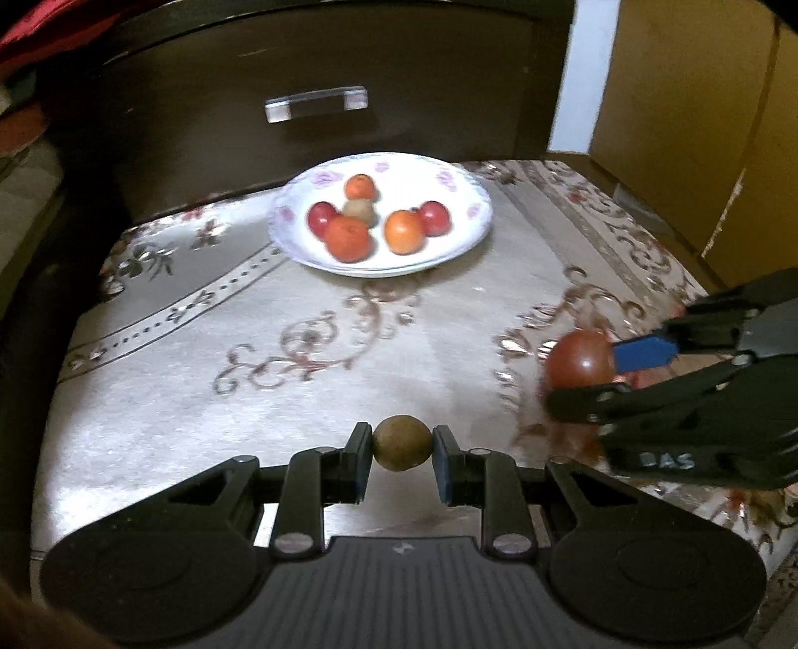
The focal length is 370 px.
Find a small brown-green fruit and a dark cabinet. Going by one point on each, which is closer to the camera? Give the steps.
Small brown-green fruit: pixel (401, 442), depth: about 13.9 cm
Dark cabinet: pixel (309, 65), depth: about 25.5 cm
Compare the depths: 13.9 < 25.5
Closer: small brown-green fruit
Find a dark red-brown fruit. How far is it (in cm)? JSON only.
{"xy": [578, 360], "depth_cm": 16.5}
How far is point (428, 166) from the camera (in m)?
0.324
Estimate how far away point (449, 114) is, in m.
0.327
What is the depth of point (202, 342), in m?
0.233
